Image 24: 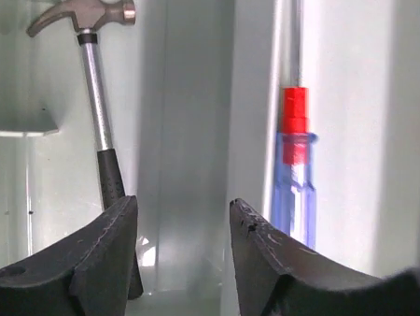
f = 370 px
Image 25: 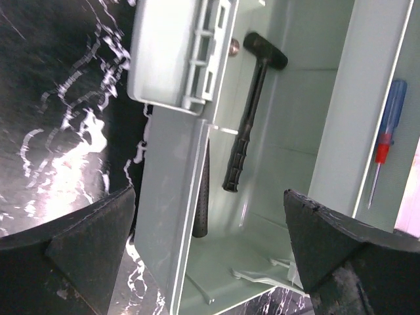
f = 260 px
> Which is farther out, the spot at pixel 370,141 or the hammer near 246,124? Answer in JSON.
{"value": "hammer near 246,124"}
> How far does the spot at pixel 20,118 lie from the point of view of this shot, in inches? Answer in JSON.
{"value_in": 7.7}
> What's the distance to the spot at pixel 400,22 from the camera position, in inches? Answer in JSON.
{"value_in": 7.6}
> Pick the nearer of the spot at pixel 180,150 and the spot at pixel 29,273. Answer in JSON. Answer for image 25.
{"value": "spot at pixel 29,273"}
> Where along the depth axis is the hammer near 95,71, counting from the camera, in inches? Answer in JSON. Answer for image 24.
{"value_in": 11.2}
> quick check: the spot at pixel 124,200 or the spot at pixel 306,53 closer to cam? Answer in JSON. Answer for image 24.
{"value": "spot at pixel 124,200"}
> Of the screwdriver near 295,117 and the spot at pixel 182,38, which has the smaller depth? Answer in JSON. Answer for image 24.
{"value": "screwdriver near 295,117"}
